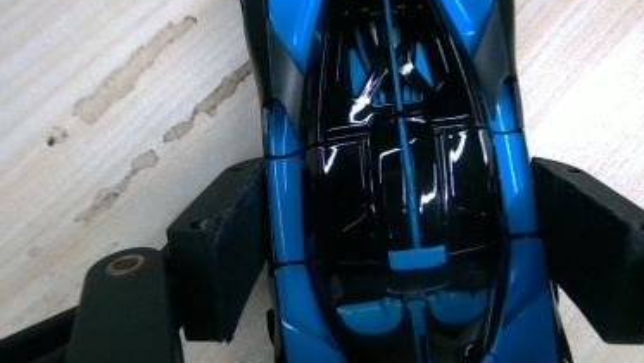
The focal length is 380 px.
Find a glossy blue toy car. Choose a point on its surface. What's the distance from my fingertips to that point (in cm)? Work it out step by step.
Where the fingertips would meet: pixel (398, 180), depth ~ 11.4 cm
Glossy blue toy car: pixel (410, 280), depth ~ 7.1 cm
Forward = object depth - fingertip depth = 7.1 - 11.4 = -4.3 cm
Right of the fingertips ~ -0.1 cm
Down from the fingertips ~ 1.6 cm
Distance = sqrt(forward**2 + right**2 + down**2) = sqrt((-4.3)**2 + (-0.1)**2 + 1.6**2) = 4.6 cm
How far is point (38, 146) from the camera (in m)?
0.11
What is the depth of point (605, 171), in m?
0.11
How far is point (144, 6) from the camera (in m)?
0.12
